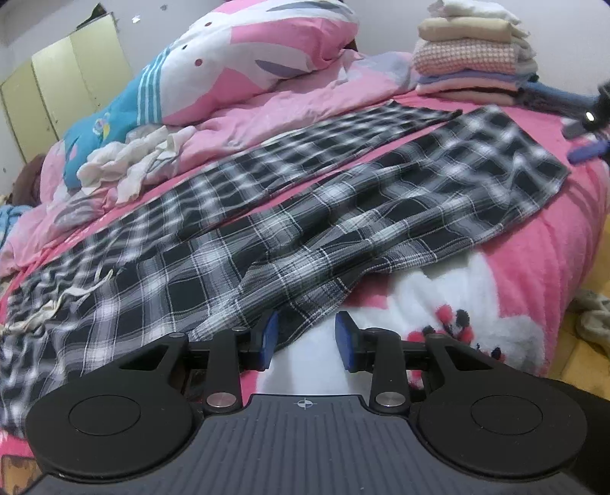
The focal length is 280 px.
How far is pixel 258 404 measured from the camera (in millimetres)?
60

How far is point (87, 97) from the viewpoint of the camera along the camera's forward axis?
133.0 cm

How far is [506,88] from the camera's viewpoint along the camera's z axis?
1.395ft

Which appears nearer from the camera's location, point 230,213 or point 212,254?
point 212,254

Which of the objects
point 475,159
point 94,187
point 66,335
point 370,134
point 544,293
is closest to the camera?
point 544,293

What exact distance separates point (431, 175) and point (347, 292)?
0.172 metres

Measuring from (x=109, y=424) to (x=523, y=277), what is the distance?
228mm

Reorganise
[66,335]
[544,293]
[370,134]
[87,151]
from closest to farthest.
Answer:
[544,293] < [66,335] < [370,134] < [87,151]

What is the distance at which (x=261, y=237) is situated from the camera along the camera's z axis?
24.5 cm

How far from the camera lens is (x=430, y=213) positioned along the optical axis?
0.693 feet

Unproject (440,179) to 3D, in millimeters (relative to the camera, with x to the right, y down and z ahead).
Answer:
(136, -74, 260)

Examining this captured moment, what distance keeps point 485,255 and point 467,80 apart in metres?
0.558

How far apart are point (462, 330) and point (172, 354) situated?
0.150m

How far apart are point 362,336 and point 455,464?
0.220 feet

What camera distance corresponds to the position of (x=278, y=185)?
35.1 centimetres

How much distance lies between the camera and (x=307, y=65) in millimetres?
655

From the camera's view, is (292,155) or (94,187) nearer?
(292,155)

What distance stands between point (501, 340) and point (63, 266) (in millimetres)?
618

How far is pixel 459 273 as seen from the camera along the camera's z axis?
0.171 meters

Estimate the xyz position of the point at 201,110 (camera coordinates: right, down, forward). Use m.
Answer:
(-0.277, -0.376, 0.654)

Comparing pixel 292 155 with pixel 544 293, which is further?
pixel 292 155

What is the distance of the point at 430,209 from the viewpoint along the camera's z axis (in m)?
0.219

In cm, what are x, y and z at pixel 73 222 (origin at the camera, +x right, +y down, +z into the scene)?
(-58.5, -7.4, 53.9)
